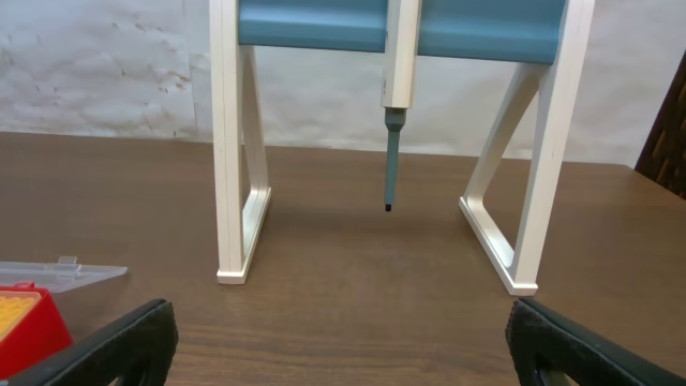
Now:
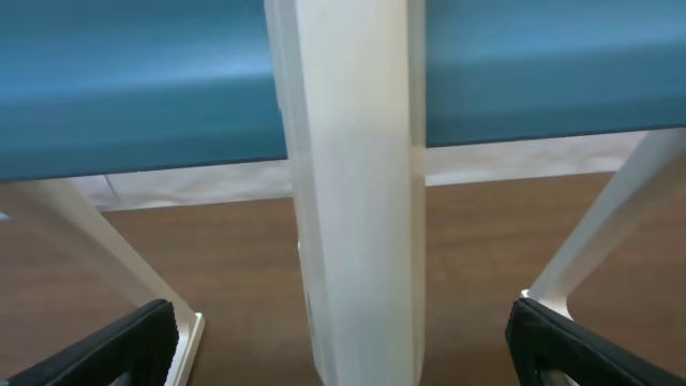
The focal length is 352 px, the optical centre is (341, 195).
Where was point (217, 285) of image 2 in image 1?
[274, 182]
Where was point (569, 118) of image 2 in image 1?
[462, 51]
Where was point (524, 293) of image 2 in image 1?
[461, 199]
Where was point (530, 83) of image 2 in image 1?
[451, 39]
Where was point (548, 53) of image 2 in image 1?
[456, 31]
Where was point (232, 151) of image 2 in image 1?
[362, 47]
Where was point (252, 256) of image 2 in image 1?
[295, 172]
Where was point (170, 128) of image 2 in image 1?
[347, 37]
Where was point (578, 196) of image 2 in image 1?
[509, 167]
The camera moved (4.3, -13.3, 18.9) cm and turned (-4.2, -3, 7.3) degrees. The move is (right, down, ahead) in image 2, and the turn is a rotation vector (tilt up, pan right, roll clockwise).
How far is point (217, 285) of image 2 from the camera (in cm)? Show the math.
Same point in image 1: (274, 182)
Lens distortion: small
With the camera's turn undone = (274, 182) rotated by (4.2, 3, -7.3) degrees = (290, 164)
Shift in y = 164 - 285 = -121 px
Pixels from centre = 164 - 195 = -31 px
Depth = (focal length · move down - pixels from centre · move ahead) / shift = (352 · (-13.3) - (-31) · 18.9) / (-121) = (-4681.6 - (-585.9)) / (-121) = -4095.7 / (-121) = 33.8 cm
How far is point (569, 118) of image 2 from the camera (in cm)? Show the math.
Same point in image 1: (462, 51)
Lens distortion: small
With the camera's turn undone = (462, 51) rotated by (4.2, 3, -7.3) degrees = (466, 0)
Shift in y = 0 - 118 = -118 px
Pixels from centre = 0 - 195 = -195 px
Depth = (focal length · move down - pixels from centre · move ahead) / shift = (352 · (-13.3) - (-195) · 18.9) / (-118) = (-4681.6 - (-3685.5)) / (-118) = -996.1 / (-118) = 8.4 cm
